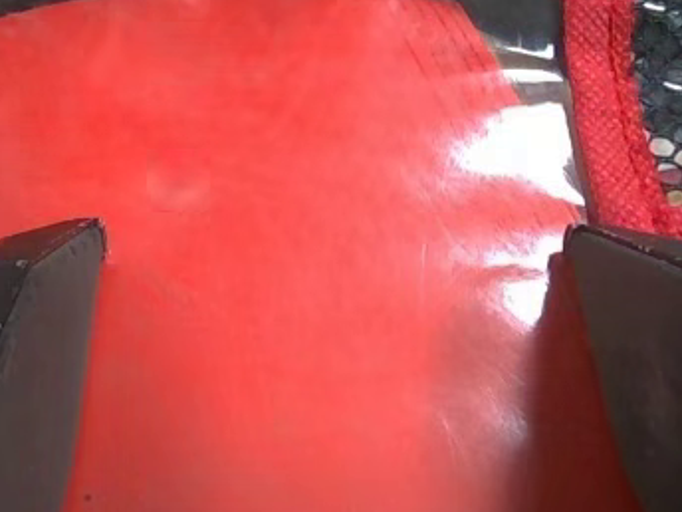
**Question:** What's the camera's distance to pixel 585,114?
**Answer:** about 123 mm

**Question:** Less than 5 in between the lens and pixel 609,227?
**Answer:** yes

